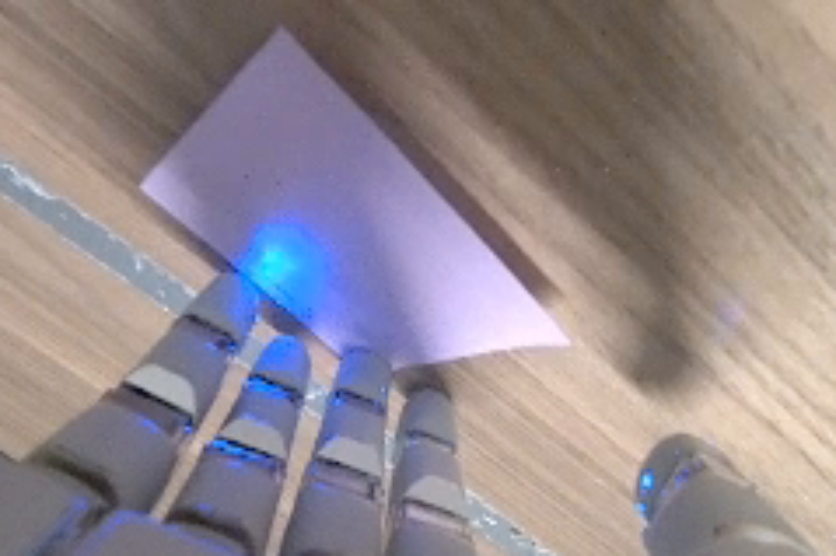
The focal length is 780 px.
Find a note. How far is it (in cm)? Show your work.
Location: (327, 211)
Edge pixels: (210, 107), (462, 359)
Span in pixels = sqrt((462 - 210)**2 + (359 - 107)**2) = 356 px
True span ~ 5.8 cm
Distance from the camera = focal length * true span / span in pixels = 780 * 5.8 / 356 = 12.7 cm
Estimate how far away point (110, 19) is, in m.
0.114
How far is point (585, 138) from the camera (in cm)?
10.0
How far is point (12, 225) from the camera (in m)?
0.164
